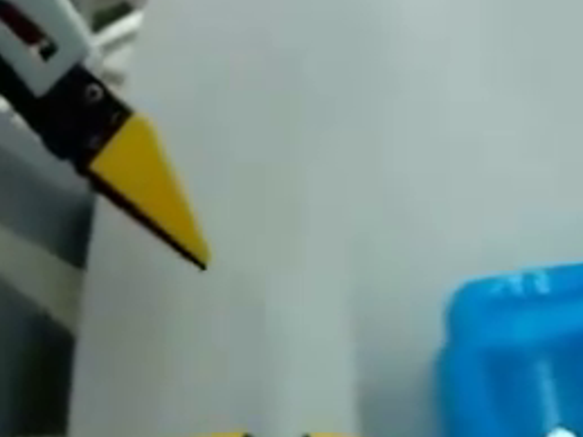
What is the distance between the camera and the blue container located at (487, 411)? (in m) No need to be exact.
0.12m
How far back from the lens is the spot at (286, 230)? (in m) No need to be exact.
0.21m
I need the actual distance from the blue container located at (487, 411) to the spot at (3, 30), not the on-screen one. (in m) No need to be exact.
0.17m
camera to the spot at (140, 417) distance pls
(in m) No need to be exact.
0.17m
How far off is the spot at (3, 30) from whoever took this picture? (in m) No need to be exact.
0.11m
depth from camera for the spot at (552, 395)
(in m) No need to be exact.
0.16m
